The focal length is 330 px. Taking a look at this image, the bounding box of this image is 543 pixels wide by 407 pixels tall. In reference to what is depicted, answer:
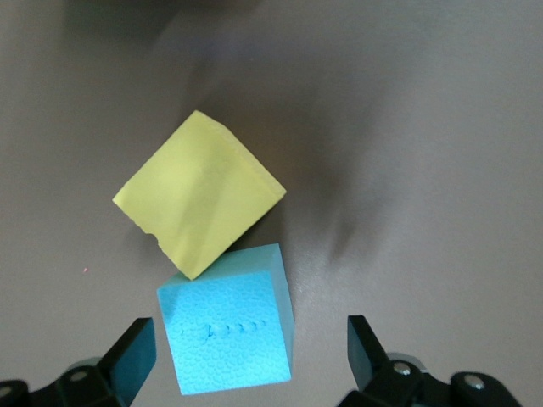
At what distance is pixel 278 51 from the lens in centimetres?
20.4

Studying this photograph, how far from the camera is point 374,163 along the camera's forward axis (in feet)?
0.676

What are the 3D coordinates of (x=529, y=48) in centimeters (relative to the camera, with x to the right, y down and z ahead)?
(15.1, -9.2, 19.2)

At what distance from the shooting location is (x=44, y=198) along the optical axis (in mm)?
227

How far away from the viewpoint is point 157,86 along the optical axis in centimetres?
21.3

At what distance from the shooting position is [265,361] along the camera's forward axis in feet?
0.535

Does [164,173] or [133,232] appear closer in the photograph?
[164,173]

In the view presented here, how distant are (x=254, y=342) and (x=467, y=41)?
210 millimetres

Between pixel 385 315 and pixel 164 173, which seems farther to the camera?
pixel 385 315

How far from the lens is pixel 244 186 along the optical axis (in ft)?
0.511

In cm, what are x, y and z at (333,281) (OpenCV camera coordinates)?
(3.9, 5.0, 21.5)

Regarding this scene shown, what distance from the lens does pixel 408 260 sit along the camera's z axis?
21.0 cm

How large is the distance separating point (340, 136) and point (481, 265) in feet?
0.399

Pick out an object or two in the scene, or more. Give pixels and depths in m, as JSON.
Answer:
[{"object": "light blue cube", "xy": [228, 331], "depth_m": 0.163}, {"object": "yellow cube", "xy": [199, 203], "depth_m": 0.158}]

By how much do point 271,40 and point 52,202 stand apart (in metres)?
0.185

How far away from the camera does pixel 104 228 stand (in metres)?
0.226

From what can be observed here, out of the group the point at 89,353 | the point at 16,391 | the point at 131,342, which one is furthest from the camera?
the point at 89,353

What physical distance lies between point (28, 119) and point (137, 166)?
0.084 m
